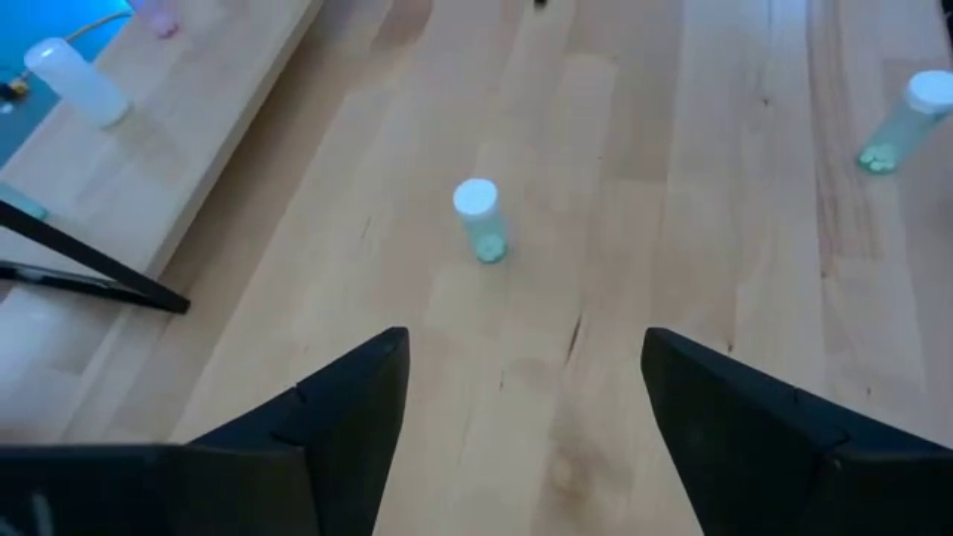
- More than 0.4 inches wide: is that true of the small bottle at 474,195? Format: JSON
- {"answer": true}
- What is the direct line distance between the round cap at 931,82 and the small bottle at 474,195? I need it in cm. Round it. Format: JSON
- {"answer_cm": 26}
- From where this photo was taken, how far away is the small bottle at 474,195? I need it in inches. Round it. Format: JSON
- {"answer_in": 11}
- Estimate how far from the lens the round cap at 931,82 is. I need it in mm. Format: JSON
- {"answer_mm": 268}
